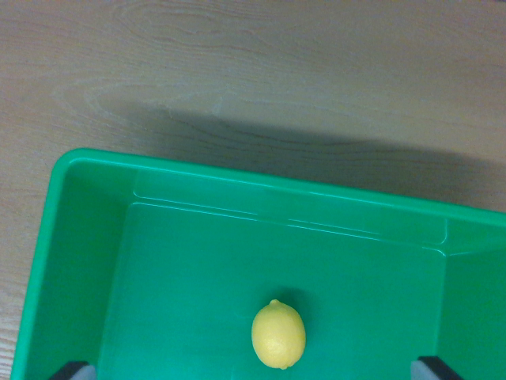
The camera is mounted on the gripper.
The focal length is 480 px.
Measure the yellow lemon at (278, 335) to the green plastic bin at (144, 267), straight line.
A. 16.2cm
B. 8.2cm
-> A
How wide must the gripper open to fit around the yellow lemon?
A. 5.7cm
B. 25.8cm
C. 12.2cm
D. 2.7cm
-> A
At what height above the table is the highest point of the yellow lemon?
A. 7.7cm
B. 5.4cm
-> B
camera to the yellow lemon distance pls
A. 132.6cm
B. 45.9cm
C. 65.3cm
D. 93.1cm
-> B
